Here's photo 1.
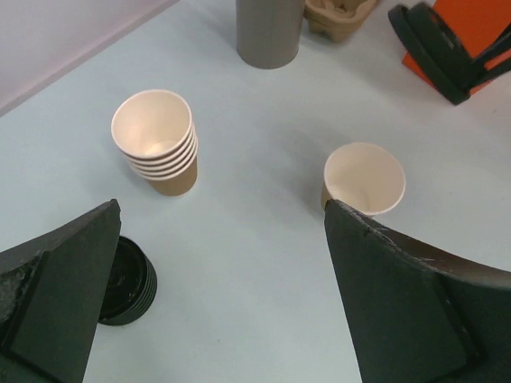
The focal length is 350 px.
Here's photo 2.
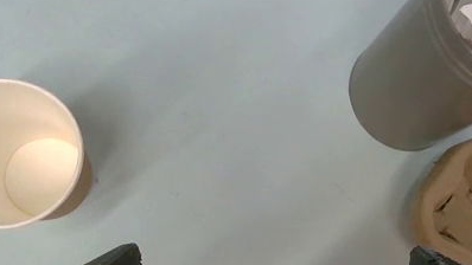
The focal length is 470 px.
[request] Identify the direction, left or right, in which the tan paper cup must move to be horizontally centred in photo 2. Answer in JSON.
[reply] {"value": "right"}
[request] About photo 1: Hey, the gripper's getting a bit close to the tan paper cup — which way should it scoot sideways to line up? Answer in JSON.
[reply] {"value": "right"}
